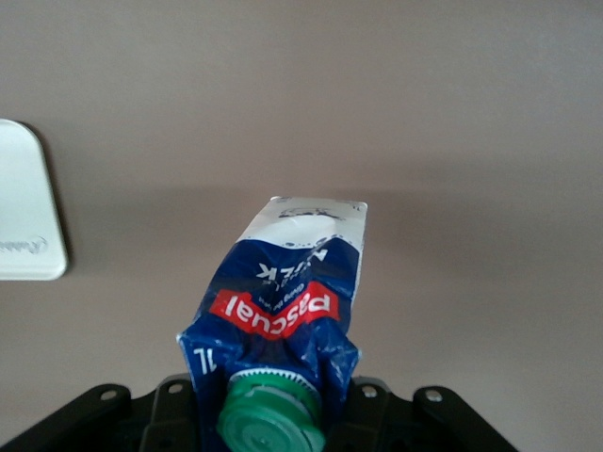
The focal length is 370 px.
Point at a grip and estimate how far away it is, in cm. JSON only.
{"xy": [386, 419], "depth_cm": 10.4}
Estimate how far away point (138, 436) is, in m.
0.10
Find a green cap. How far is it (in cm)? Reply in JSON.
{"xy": [271, 414], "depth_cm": 9.6}
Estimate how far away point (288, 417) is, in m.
0.10
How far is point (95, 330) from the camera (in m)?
0.56
